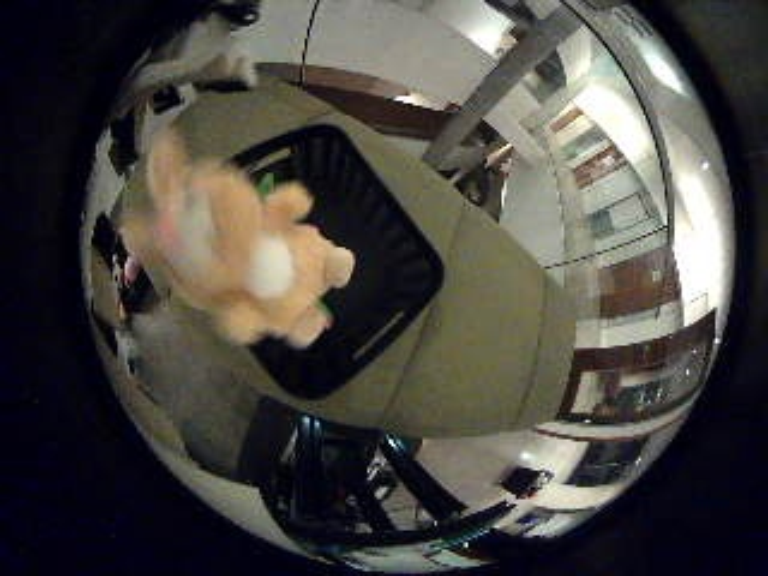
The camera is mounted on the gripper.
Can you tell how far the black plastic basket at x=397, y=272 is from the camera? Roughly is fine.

40cm.

